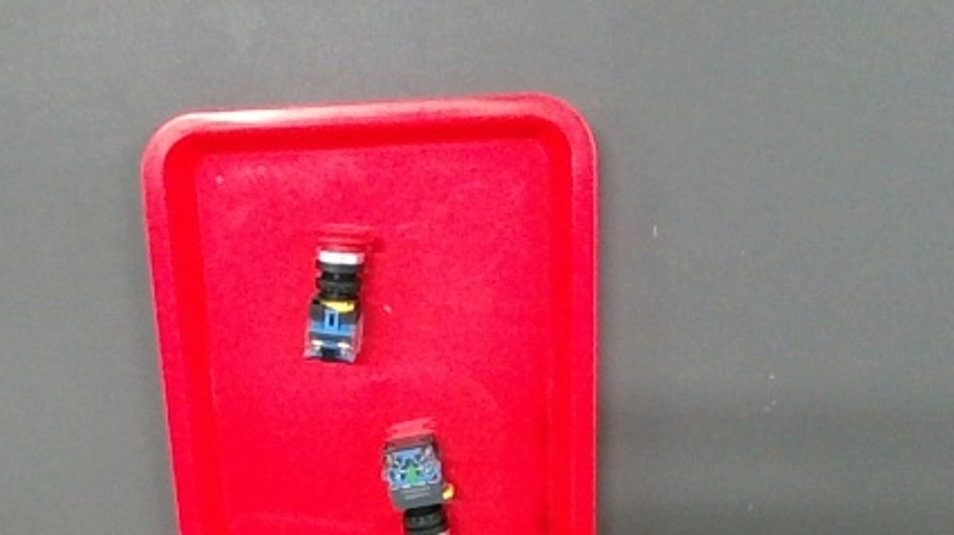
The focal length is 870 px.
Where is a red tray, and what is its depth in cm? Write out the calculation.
Location: (469, 191)
Endpoints: (164, 368), (594, 362)
Apparent size = sqrt((594 - 164)^2 + (368 - 362)^2) = 430 px
True size: about 26.7 cm
Distance = focal length * true size / apparent size = 870 * 26.7 / 430 = 54.0 cm
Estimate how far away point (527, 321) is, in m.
0.544
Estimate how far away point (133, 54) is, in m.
0.528
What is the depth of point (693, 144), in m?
0.512
